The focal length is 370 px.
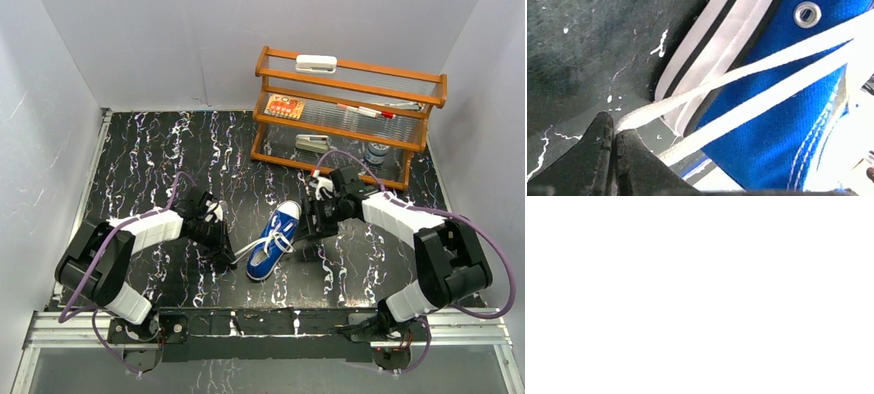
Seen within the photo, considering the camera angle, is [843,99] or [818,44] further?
[843,99]

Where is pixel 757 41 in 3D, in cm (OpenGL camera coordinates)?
(2.1, 2.1, -14.8)

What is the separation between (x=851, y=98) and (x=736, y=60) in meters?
0.046

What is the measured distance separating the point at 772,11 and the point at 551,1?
3.22 inches

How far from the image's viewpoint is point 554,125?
5.49 inches

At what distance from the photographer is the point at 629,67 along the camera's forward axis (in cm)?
15.0

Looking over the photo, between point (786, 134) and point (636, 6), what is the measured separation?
75 mm

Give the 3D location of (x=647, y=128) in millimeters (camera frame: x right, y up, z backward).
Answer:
(-29, -16, -202)

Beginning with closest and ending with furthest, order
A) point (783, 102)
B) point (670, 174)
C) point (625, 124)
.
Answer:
point (670, 174) → point (625, 124) → point (783, 102)

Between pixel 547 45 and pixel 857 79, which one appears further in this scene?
pixel 857 79

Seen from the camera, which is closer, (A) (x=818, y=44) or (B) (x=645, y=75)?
(A) (x=818, y=44)

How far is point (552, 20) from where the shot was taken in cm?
10.1

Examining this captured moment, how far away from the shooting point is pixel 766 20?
14.5 centimetres

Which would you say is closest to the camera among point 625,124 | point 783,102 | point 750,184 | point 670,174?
point 670,174

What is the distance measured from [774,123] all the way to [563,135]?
85 mm

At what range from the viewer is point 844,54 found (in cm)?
13.7

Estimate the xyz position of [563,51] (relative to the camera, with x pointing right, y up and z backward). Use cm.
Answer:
(-4.4, 1.5, -11.4)

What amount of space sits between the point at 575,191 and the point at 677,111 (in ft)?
0.330

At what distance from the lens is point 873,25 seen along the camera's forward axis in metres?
0.133

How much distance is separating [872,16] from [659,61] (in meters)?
0.081

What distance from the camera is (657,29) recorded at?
0.146 meters

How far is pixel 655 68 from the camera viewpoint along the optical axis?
167 mm

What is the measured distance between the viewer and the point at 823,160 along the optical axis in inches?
6.36
